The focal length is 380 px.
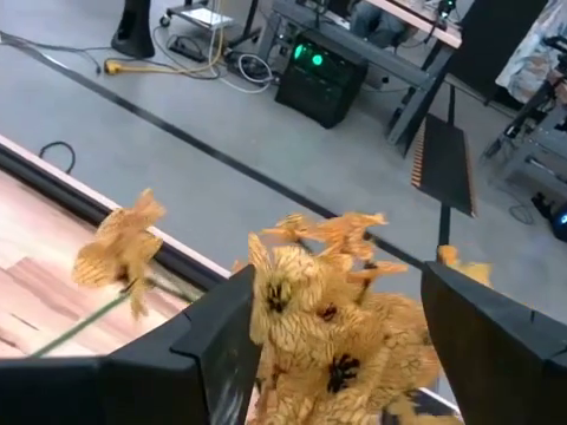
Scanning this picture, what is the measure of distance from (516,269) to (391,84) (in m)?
2.226

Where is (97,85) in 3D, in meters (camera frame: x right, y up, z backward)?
(-1.056, 0.724, -2.249)

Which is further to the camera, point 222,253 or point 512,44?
point 512,44

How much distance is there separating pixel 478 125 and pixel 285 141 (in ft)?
8.685

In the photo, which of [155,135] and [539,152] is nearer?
[155,135]

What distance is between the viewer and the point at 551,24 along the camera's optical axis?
14.078 ft

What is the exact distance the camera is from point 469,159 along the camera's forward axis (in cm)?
322.9

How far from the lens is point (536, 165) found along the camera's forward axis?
2948mm

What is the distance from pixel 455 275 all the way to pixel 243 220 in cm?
177.9

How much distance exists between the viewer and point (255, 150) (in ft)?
7.549

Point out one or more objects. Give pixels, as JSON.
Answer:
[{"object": "blossoms", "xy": [317, 313]}]

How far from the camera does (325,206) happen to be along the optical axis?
2.123 metres

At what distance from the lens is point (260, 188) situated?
6.771 ft

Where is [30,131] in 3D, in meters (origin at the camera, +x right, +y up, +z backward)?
(-1.149, 0.368, -1.812)

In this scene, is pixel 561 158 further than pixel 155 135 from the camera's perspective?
Yes

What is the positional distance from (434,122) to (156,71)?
2.451m

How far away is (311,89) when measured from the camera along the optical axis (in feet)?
8.939

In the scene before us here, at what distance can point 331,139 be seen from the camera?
2695 mm
